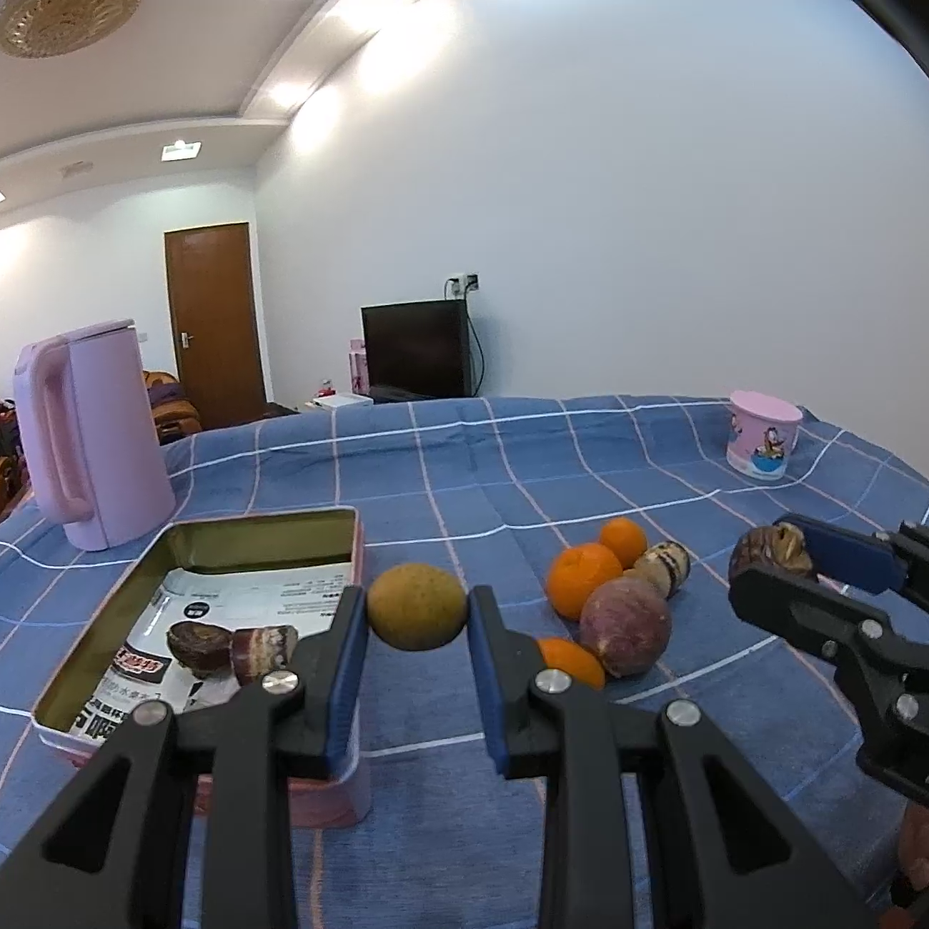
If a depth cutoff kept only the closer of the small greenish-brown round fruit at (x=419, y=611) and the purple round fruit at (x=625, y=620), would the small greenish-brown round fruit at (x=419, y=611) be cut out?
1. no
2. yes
1.
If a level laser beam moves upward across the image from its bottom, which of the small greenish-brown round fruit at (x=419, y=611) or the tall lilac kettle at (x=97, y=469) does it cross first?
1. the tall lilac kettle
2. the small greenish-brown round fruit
2.
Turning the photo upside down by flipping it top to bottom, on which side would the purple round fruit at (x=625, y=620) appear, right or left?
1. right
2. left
1.
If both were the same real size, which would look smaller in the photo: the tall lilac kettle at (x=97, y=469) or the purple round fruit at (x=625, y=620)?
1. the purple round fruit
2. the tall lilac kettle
2.
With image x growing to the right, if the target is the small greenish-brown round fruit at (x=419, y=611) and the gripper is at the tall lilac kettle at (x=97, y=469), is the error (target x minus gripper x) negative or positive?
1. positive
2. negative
1.
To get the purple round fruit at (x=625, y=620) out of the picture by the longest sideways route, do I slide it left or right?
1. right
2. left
2.
